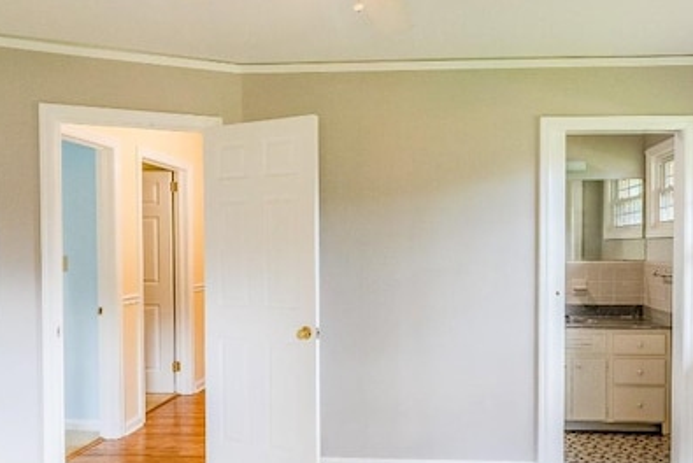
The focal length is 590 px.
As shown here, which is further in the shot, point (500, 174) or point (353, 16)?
point (500, 174)

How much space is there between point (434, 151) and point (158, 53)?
1.56 meters

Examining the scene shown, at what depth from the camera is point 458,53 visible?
3188 mm

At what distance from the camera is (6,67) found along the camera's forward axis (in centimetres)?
320

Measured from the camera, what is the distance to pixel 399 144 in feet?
11.0

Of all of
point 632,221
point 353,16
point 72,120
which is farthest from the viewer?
point 632,221

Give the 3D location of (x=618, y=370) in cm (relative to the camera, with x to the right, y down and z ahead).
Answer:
(188, 96, 381)

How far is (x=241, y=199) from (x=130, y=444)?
76.9 inches

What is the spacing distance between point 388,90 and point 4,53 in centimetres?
194

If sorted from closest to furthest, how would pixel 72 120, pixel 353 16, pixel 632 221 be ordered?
pixel 353 16, pixel 72 120, pixel 632 221

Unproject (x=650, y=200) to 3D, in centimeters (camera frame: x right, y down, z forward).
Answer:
(231, -24, 426)

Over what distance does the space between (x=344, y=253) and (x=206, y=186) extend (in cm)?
85

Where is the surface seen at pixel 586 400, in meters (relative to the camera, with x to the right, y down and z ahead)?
(1.68, 1.18, 3.87)

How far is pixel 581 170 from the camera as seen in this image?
15.0ft

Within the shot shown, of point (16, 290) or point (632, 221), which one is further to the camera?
point (632, 221)

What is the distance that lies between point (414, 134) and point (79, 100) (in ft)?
5.77

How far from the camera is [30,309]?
318 cm

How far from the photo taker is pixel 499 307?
127 inches

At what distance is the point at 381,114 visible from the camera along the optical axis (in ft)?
11.1

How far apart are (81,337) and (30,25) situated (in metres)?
2.23

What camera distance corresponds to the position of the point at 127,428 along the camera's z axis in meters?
4.22

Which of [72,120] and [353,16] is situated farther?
[72,120]

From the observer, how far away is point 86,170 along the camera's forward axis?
444 centimetres
